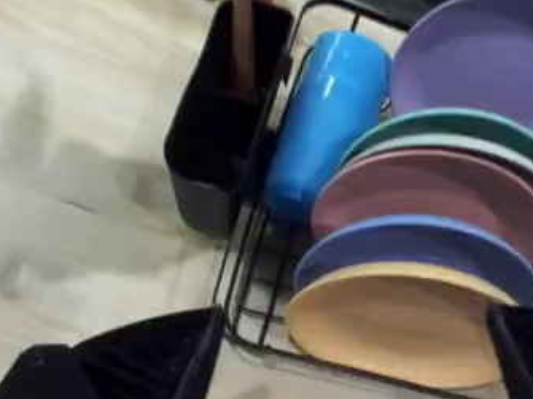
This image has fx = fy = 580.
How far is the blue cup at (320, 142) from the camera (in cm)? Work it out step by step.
Actual span ≈ 16.0 cm
Endpoints: (289, 222), (363, 37)
Apparent span = √((363 − 289)² + (222 − 37)²) = 199 px
Distance from the camera = focal length × actual span ÷ apparent span = 580 × 16.0 ÷ 199 = 46.6 cm
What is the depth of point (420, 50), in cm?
47.5
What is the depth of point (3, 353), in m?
0.422
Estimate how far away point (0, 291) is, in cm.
43.4
